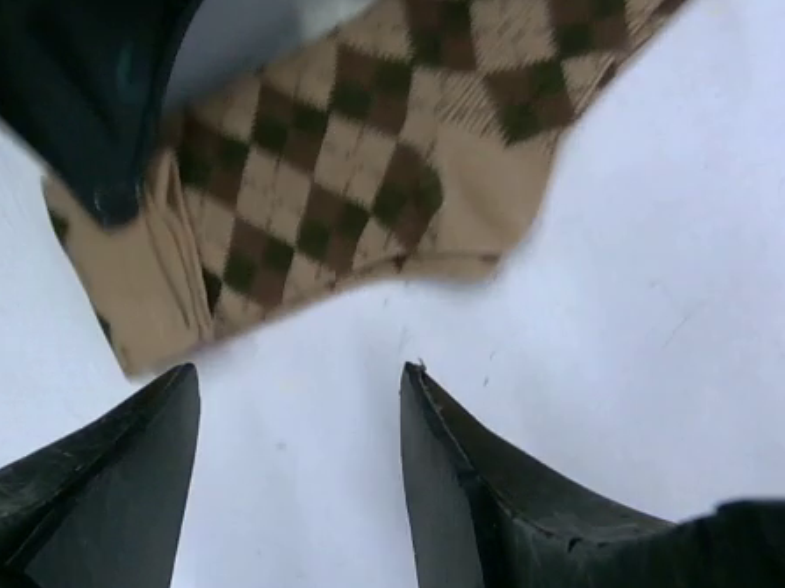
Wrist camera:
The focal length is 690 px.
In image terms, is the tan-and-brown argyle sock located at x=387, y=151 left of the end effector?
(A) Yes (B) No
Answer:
(B)
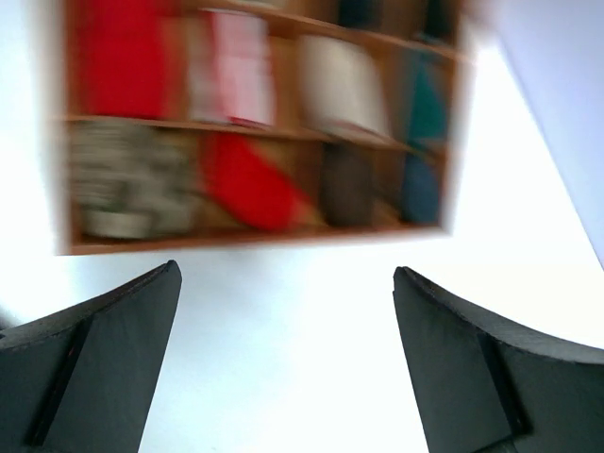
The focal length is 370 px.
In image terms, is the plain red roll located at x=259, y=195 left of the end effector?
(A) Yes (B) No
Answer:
(A)
